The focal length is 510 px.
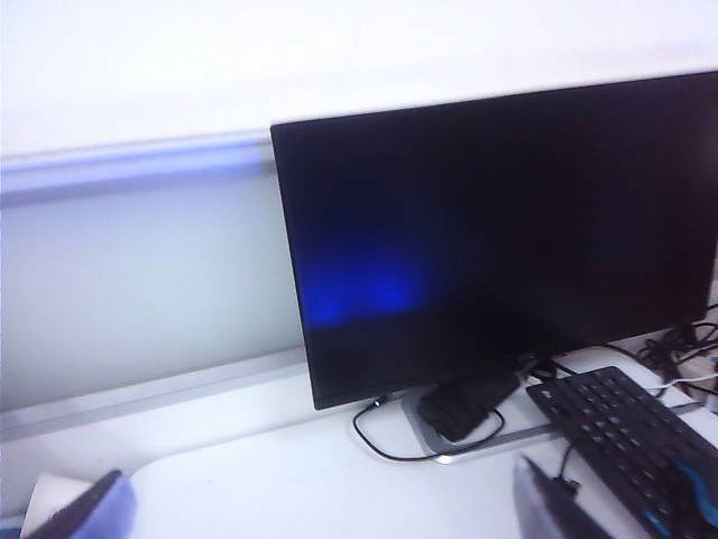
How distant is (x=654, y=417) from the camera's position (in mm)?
612

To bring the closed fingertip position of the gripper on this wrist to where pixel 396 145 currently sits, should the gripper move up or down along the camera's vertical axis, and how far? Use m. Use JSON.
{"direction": "up", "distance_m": 0.161}

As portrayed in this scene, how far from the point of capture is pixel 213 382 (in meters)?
0.64

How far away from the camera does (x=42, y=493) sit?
0.56m

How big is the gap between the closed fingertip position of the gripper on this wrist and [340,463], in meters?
0.56

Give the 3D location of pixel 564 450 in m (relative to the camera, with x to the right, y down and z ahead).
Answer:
(0.234, 0.215, 0.611)

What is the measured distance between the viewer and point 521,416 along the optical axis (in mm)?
668

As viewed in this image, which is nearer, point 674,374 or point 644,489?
point 644,489

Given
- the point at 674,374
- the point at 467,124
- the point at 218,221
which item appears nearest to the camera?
the point at 467,124

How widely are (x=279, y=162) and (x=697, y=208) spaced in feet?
1.66

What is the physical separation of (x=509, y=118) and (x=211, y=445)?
1.744 ft

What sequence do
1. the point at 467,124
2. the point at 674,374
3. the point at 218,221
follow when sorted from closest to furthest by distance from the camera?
the point at 467,124
the point at 218,221
the point at 674,374

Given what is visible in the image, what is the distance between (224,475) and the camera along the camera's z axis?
0.61 m

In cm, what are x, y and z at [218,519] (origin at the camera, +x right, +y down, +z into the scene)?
(-16.3, 26.9, 55.4)

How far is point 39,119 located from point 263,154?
8.76 inches

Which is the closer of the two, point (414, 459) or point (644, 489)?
point (644, 489)

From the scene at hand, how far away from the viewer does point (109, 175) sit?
20.54 inches

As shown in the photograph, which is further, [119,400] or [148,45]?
[119,400]

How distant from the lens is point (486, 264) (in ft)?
1.88

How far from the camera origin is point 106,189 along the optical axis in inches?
21.18

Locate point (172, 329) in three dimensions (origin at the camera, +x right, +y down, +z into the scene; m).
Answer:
(-0.234, 0.070, 0.609)

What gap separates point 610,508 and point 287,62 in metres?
0.59

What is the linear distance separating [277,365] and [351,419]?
12.6 centimetres

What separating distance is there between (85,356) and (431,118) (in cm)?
46.8

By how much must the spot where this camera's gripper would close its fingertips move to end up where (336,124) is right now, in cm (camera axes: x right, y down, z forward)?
(-2.1, -17.5, 38.3)

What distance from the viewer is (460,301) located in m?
0.58

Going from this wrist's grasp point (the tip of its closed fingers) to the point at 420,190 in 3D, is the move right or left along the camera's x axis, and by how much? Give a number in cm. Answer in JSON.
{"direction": "right", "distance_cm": 6.2}
